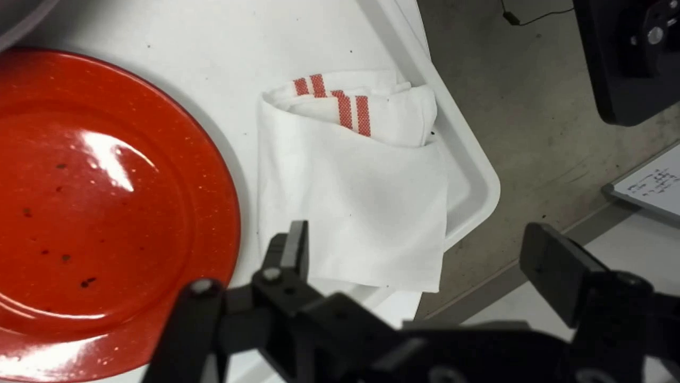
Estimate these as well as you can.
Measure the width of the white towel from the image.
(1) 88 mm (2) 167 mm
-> (2)
